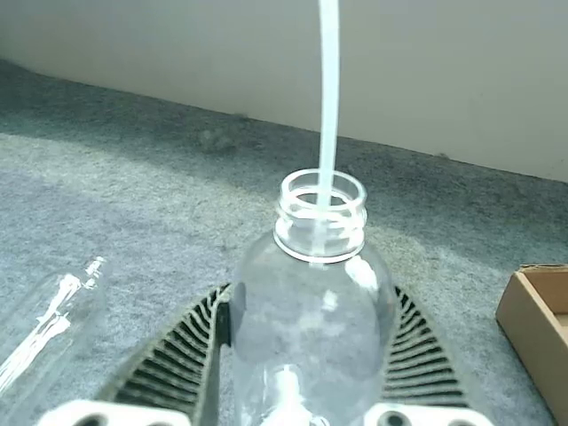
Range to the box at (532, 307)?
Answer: 228 millimetres.
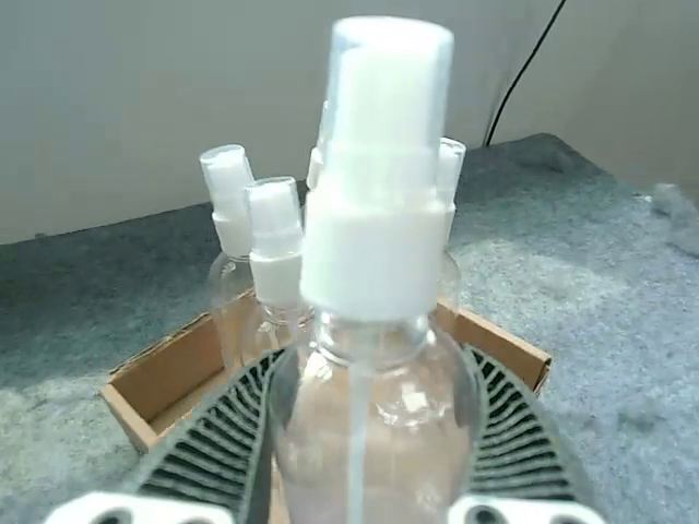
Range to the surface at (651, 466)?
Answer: 241 millimetres.
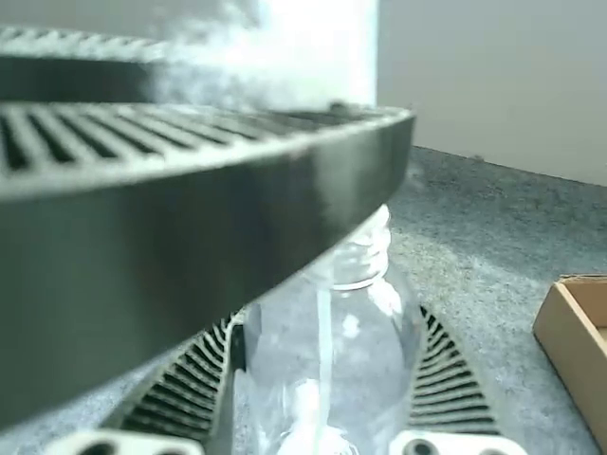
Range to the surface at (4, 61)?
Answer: 63 millimetres.
